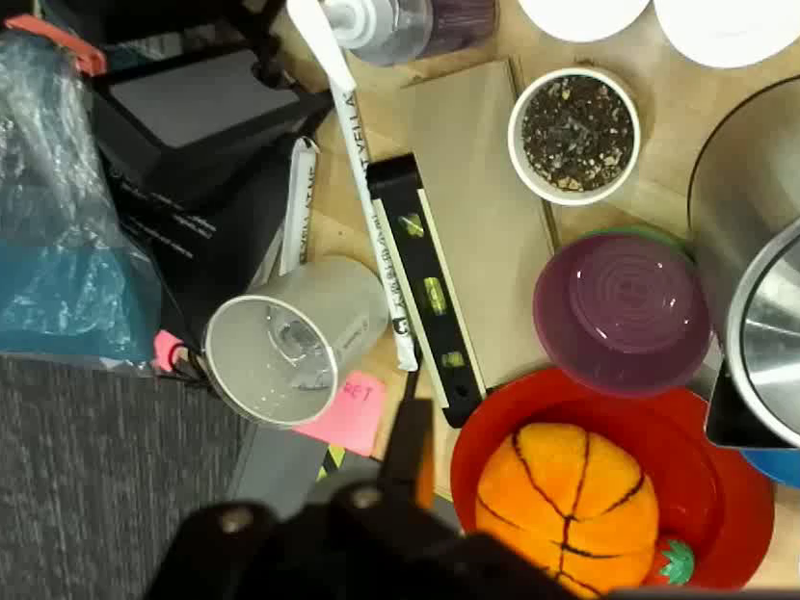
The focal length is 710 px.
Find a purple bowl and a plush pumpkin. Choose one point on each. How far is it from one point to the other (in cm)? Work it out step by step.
Purple bowl: at (622, 319), depth ≈ 50.5 cm
Plush pumpkin: at (566, 504), depth ≈ 49.7 cm
Difference across the image ≈ 13.7 cm
Depth difference = 50.5 - 49.7 = 0.8 cm
Straight-line distance = √(difference across the image² + depth difference²) = √(13.7² + 0.8²) = 13.7 cm
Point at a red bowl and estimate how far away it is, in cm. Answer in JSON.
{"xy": [716, 494], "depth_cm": 56.1}
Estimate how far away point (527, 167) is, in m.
0.45
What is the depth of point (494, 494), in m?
0.52
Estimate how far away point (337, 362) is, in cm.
46.7
